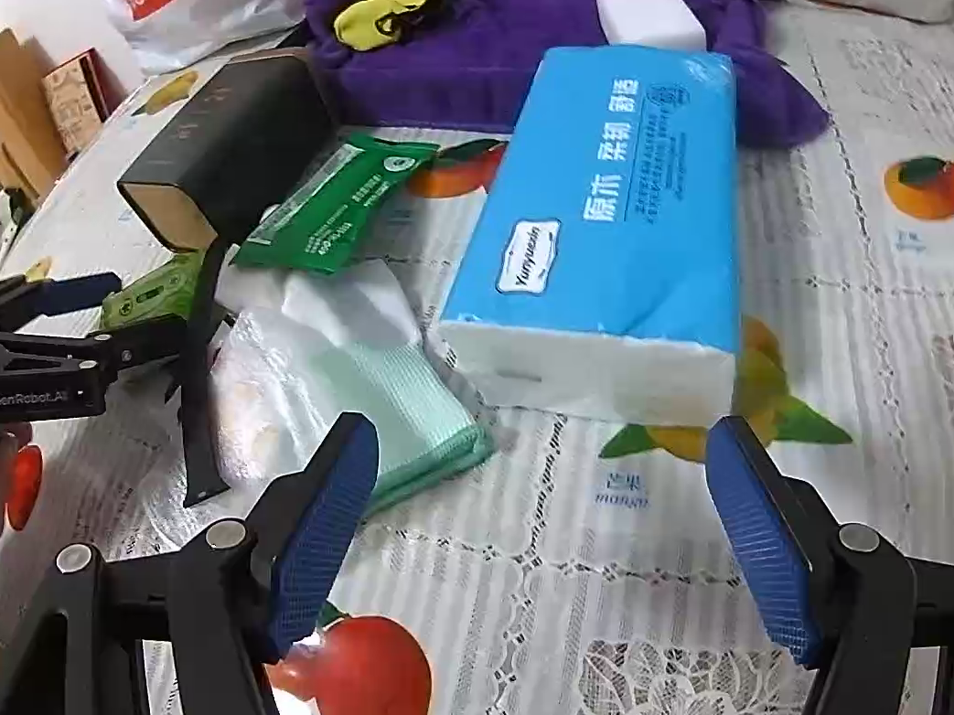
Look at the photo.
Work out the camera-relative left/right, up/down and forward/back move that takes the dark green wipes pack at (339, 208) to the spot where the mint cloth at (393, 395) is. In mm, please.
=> Right 41 millimetres, down 75 millimetres, back 54 millimetres.
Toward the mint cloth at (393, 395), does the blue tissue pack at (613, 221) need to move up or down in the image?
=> Down.
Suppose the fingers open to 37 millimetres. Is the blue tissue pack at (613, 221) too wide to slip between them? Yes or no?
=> Yes.
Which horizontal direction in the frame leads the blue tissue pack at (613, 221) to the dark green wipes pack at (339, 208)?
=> Left.
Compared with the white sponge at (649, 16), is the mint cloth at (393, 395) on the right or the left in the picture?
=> Left.
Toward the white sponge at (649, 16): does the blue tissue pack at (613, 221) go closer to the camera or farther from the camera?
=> Farther.
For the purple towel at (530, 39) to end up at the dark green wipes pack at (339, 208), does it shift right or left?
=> Left.
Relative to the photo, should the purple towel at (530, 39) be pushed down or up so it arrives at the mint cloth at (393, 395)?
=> Down.
